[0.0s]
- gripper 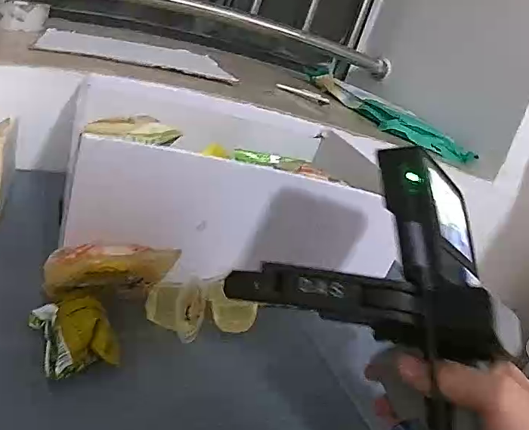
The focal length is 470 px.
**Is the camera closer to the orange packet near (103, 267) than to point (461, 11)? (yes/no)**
yes

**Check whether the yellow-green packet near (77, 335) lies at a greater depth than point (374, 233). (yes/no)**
no

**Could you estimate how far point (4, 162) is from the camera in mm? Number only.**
345

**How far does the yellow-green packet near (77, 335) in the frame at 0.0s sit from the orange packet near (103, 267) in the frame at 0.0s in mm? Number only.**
42

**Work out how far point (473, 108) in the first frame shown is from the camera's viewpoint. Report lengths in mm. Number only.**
853

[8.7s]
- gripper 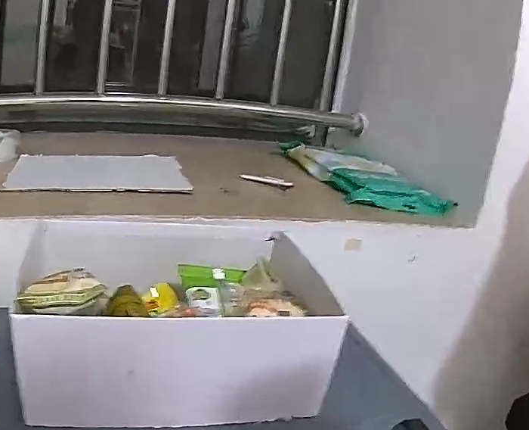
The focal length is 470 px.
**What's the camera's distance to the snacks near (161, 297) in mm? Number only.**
467

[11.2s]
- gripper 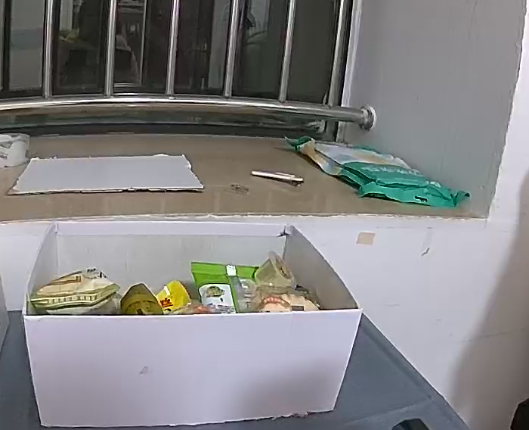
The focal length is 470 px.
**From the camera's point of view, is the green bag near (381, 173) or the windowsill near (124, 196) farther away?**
green bag

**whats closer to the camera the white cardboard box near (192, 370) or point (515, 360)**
white cardboard box near (192, 370)

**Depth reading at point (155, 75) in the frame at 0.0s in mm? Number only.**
522

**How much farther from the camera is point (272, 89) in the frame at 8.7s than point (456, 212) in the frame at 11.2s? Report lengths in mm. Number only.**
251

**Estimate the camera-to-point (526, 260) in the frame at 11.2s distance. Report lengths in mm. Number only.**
878

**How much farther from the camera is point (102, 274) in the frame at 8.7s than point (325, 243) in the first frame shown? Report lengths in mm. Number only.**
150

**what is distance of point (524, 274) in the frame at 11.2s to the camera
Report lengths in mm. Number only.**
892

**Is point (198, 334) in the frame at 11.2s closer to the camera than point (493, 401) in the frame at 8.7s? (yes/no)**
yes

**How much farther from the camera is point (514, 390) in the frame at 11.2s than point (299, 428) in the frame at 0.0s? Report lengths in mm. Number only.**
802

